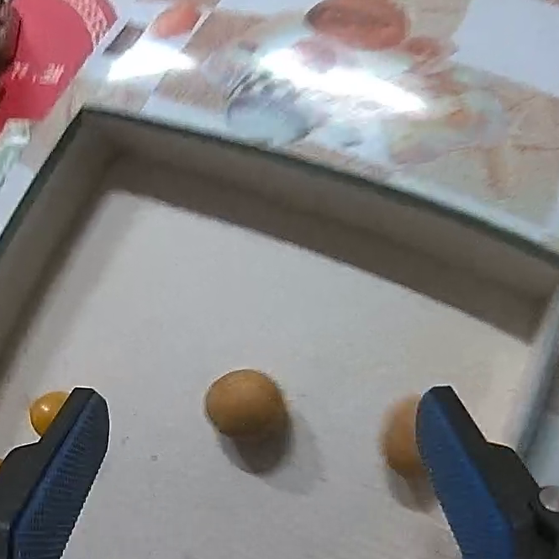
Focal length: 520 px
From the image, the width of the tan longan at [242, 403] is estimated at 26 mm.
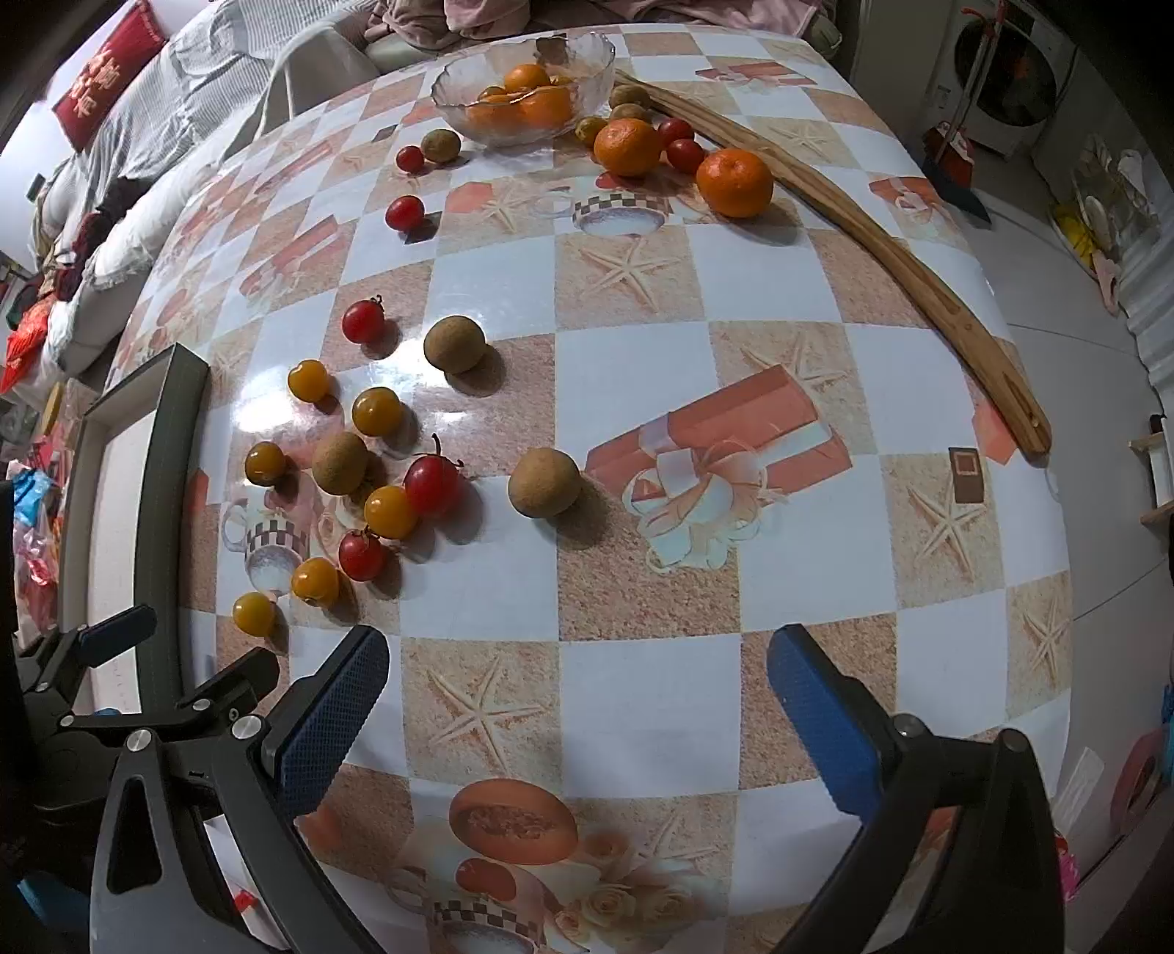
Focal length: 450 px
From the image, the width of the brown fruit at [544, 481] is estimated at 23 mm.
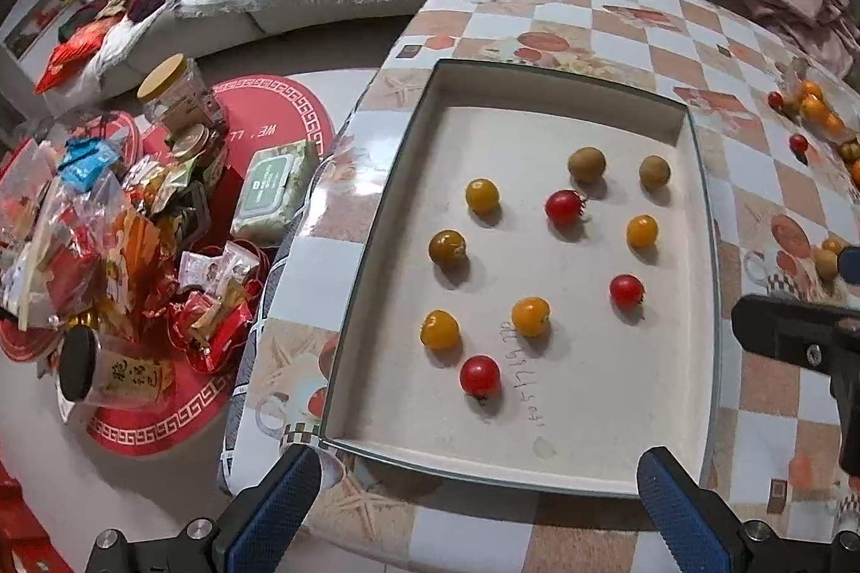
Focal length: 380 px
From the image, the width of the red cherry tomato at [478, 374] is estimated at 22 mm.
